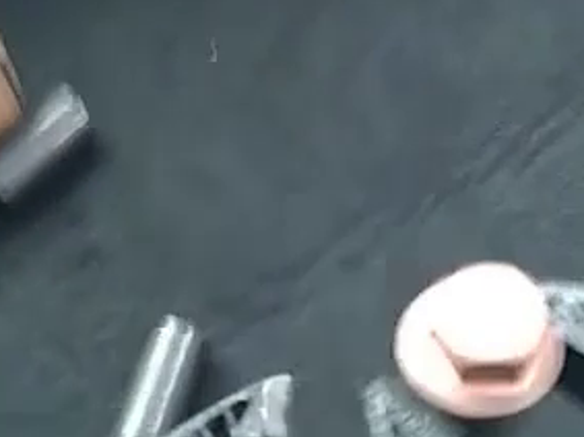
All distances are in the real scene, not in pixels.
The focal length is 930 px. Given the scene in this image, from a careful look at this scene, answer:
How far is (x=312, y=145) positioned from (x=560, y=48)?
91 millimetres

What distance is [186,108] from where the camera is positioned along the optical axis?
0.320 meters

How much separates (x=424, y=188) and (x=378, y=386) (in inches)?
2.66

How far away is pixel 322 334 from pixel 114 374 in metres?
0.063

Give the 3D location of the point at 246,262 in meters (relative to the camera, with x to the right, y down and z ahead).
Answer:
(-0.014, 0.014, 0.293)

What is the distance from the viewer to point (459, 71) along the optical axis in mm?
316

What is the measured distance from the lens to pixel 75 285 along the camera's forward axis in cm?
29.6

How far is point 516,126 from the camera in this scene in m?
0.304

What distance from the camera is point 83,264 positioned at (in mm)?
298

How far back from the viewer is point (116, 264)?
0.297 m

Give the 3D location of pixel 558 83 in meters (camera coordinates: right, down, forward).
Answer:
(0.089, -0.046, 0.310)

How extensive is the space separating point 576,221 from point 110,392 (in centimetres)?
15.2

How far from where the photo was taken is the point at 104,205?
307mm

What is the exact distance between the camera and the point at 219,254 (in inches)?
11.63

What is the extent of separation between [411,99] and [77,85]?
0.113 m

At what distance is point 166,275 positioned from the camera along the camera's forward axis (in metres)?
0.294

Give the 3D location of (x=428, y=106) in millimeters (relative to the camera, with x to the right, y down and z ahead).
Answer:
(45, -38, 311)
